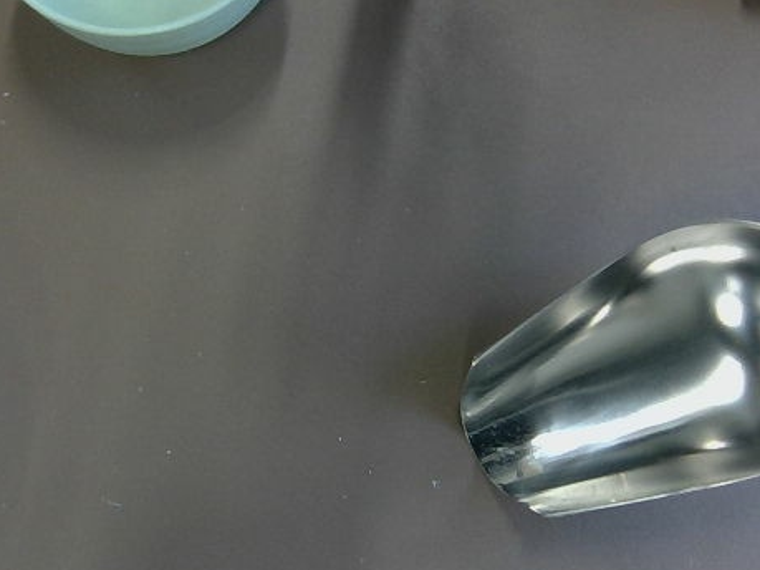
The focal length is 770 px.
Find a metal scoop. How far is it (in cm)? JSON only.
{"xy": [656, 368], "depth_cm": 30.2}
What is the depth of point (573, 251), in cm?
33.6
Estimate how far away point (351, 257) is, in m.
0.342
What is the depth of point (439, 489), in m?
0.322
